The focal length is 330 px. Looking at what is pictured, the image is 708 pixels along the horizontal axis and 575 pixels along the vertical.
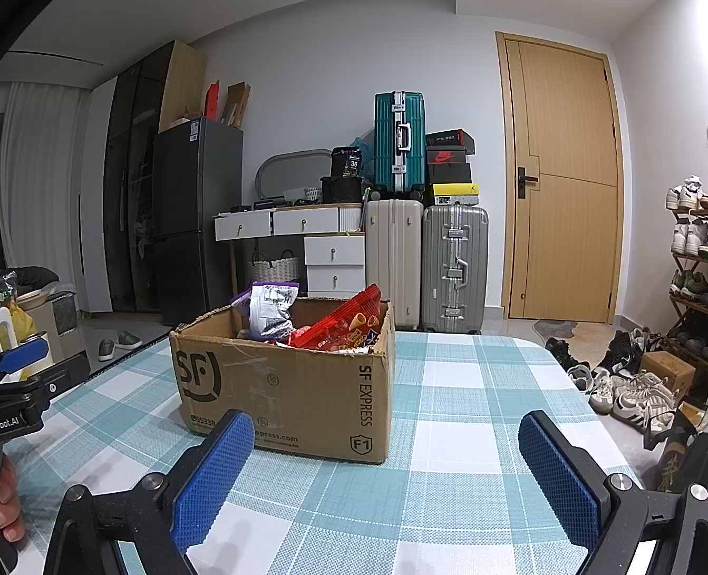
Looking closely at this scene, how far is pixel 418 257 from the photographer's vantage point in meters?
1.66

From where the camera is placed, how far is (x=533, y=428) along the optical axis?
83mm

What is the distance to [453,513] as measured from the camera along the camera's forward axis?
17.3cm

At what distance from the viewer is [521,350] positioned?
0.45 m

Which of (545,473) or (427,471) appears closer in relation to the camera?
(545,473)

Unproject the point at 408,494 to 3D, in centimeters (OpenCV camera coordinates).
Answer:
(3.7, 14.8, 19.7)

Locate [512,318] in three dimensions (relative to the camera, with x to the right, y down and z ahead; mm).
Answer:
(1100, 196, 2061)

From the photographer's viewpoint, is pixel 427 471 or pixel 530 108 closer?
pixel 427 471

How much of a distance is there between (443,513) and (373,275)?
157.7 cm

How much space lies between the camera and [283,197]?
2.13 m

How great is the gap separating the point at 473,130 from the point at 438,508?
2.22m

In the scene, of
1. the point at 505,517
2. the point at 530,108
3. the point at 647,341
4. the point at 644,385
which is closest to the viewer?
the point at 505,517

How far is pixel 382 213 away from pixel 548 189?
1202 mm

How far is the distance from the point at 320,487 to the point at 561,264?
2279 mm

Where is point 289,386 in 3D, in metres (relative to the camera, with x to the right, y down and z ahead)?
(-0.048, 0.072, 0.229)

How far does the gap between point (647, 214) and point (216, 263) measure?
2.96m

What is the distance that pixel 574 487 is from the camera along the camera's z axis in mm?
55

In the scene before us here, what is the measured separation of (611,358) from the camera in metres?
1.12

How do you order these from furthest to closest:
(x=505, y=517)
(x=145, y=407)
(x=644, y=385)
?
(x=644, y=385), (x=145, y=407), (x=505, y=517)

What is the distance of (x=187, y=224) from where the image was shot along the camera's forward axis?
6.225 ft

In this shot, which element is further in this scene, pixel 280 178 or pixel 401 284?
pixel 280 178

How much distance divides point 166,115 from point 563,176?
9.324 ft

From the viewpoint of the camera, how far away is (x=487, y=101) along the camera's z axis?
181.9 cm
